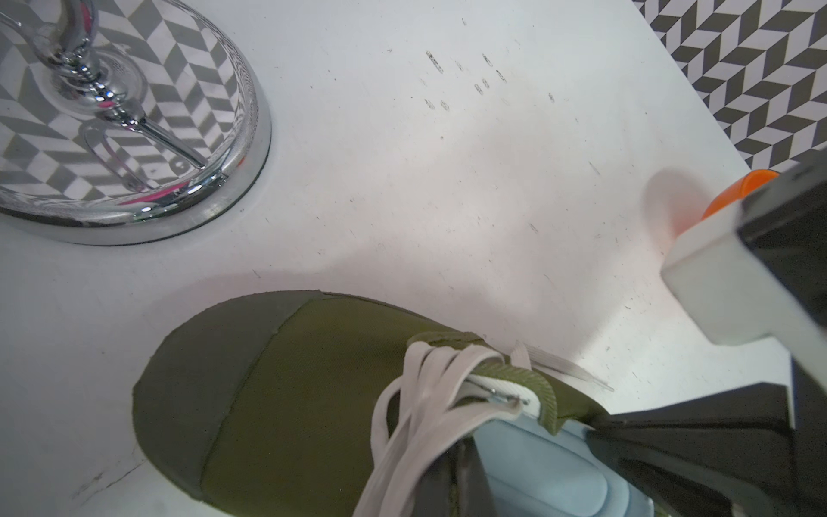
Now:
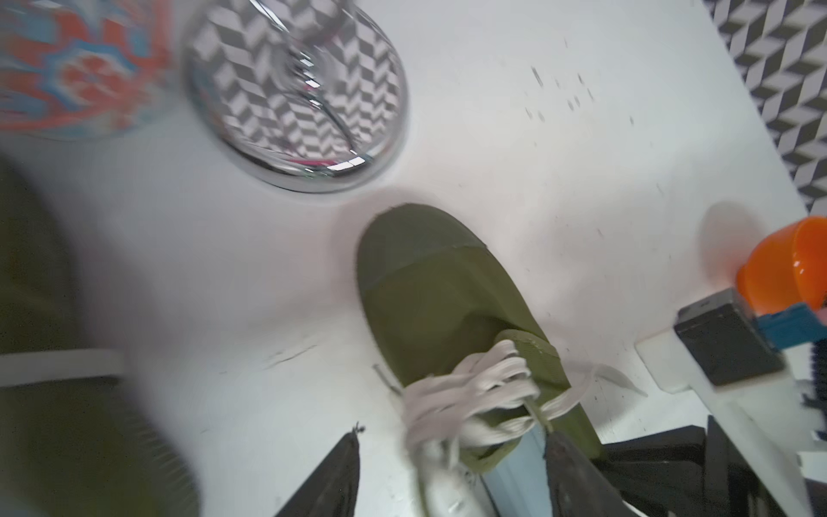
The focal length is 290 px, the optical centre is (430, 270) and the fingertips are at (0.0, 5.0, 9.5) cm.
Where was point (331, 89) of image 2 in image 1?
[151, 97]
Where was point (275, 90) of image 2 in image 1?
[54, 112]
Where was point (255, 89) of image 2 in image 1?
[18, 112]
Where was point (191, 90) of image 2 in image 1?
out of view
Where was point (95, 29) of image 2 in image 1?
out of view
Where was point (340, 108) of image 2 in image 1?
[185, 121]
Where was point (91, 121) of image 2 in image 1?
out of view
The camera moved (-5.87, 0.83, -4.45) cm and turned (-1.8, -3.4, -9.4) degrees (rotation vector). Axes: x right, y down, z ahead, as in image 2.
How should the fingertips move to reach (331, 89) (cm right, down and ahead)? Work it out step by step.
In image 1: (151, 97)
Lens distortion: small
Without the rotation = (151, 97) rotated by (1.8, 3.4, 9.4) degrees = (208, 53)
Parallax in x = 208 - 331 = -123 px
Pixels from centre = 208 - 430 = -222 px
Depth = (focal length * move right - pixels from centre * move ahead) / parallax = (290 * (-5.87) - (-222) * (-4.45)) / (-123) = (-1702.3 - 987.9) / (-123) = -2690.2 / (-123) = 21.9 cm
Right of the camera ~ -7.5 cm
Down from the camera ~ -12.9 cm
From the fingertips = (right, down, depth) - fingertips = (-7.5, -12.9, 21.9) - (0.0, 5.0, 9.5) = (-7.5, -17.9, 12.4) cm
If I closed now, would that point be between the fingertips? no
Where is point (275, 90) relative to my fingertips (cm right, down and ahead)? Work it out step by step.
In image 1: (54, 112)
Lens distortion: small
Without the rotation = (54, 112) rotated by (1.8, 3.4, 9.4) degrees = (119, 56)
Parallax in x = 119 - 275 = -156 px
Pixels from centre = 119 - 430 = -311 px
Depth = (focal length * move right - pixels from centre * move ahead) / parallax = (290 * (-5.87) - (-311) * (-4.45)) / (-156) = (-1702.3 - 1383.95) / (-156) = -3086.25 / (-156) = 19.8 cm
Right of the camera ~ -10.8 cm
Down from the camera ~ -11.6 cm
From the fingertips = (right, down, depth) - fingertips = (-10.8, -11.6, 19.8) - (0.0, 5.0, 9.5) = (-10.8, -16.6, 10.3) cm
If I closed now, would that point be between the fingertips? no
